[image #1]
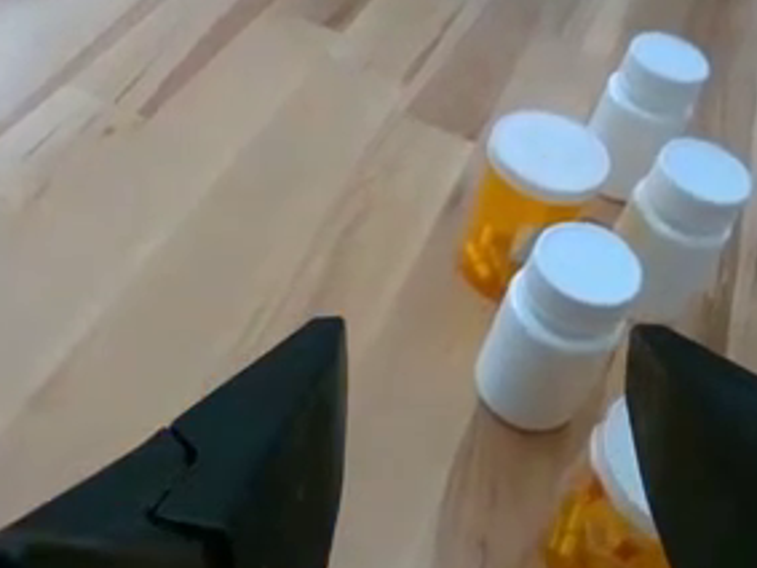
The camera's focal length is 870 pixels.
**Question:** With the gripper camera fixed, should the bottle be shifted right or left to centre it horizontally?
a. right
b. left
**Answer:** b. left

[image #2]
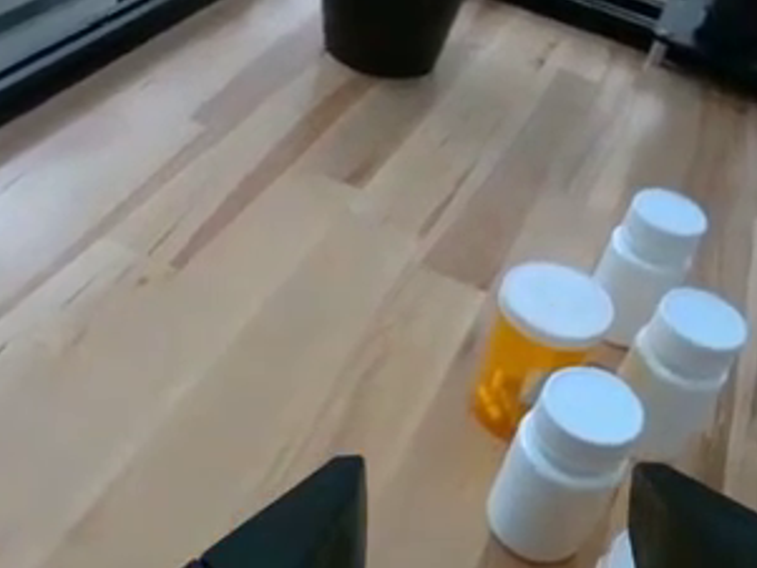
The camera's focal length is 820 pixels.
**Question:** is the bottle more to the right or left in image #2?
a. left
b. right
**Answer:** b. right

